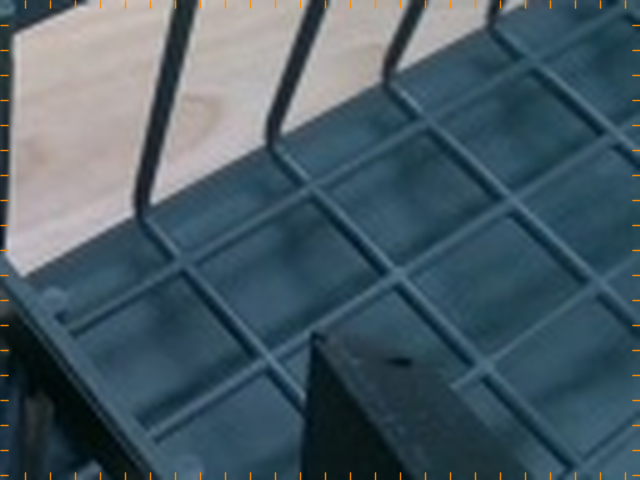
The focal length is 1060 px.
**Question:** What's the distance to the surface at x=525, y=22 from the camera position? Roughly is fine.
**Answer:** 26 cm

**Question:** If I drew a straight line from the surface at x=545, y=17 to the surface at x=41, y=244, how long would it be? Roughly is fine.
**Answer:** 13 cm

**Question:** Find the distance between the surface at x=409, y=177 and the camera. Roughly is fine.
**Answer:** 22 cm

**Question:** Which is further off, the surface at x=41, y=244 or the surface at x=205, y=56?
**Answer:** the surface at x=205, y=56

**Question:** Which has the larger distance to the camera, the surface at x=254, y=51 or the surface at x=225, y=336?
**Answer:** the surface at x=254, y=51

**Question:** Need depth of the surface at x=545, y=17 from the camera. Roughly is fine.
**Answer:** 26 cm

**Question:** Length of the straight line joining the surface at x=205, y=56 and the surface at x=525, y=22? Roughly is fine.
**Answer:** 7 cm

